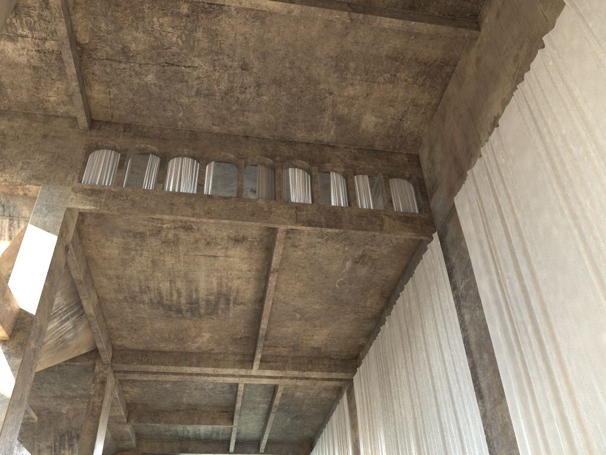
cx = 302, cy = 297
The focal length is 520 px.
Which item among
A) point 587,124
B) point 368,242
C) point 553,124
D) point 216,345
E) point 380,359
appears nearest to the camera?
point 587,124

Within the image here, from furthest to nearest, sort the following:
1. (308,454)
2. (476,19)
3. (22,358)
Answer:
(308,454) → (476,19) → (22,358)

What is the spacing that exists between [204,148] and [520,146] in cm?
704

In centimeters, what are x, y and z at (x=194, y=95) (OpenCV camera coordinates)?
(-243, -455, 1169)

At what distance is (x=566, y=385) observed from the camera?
22.4 feet

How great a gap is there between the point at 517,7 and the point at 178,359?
1324 centimetres

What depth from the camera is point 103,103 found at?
11800mm

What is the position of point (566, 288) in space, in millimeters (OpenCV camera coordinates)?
(3530, -122, 6964)

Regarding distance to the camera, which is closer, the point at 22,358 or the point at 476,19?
the point at 22,358

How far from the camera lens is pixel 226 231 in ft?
40.2

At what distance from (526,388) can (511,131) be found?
418 centimetres

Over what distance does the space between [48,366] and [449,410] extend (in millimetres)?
11343

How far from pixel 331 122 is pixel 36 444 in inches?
649

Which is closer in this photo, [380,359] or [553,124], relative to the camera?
[553,124]

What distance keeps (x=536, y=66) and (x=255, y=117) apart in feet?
20.9

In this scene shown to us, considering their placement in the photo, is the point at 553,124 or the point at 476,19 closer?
the point at 553,124

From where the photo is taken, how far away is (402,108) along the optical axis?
12179mm

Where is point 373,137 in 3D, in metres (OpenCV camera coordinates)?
(1.75, -3.97, 12.84)

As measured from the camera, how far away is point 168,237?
12.4 metres

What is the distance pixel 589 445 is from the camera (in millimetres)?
6385

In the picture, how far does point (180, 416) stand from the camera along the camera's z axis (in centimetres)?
2152

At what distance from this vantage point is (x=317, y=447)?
23.1m

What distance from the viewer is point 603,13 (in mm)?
6623
